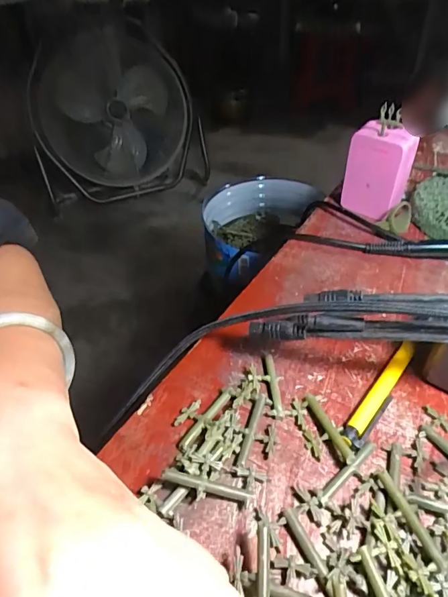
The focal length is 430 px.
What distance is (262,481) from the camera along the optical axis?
21.4 cm

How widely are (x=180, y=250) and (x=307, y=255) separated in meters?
1.512

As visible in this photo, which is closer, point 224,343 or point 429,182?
point 224,343

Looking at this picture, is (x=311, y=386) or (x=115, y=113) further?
(x=115, y=113)

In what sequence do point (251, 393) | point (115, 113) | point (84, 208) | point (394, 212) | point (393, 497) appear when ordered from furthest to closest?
point (84, 208) > point (115, 113) > point (394, 212) > point (251, 393) > point (393, 497)

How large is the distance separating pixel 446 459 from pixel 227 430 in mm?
113

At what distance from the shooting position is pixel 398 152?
0.358 meters

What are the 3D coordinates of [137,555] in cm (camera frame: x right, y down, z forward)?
(-2.8, 8.2, 13.8)

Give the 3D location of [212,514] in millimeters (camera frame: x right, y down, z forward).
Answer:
(-5, 102, 204)

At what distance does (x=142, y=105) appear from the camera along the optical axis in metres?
1.619

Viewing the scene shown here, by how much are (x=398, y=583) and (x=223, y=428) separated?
0.100 meters

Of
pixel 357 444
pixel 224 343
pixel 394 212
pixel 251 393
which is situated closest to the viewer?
pixel 357 444

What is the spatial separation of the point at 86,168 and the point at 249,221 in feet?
4.037

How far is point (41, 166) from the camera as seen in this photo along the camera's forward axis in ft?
5.423

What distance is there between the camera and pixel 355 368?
268 millimetres

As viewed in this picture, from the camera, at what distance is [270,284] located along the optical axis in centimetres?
33.2

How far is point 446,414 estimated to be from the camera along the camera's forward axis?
24.0 centimetres

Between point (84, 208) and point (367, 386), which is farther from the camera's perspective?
point (84, 208)

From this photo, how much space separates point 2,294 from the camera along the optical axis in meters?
0.258

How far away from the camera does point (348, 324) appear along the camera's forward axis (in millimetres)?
228

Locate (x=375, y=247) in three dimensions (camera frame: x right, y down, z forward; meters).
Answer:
(0.124, -0.041, 0.353)

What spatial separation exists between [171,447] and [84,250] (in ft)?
4.670

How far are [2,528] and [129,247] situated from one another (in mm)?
1795
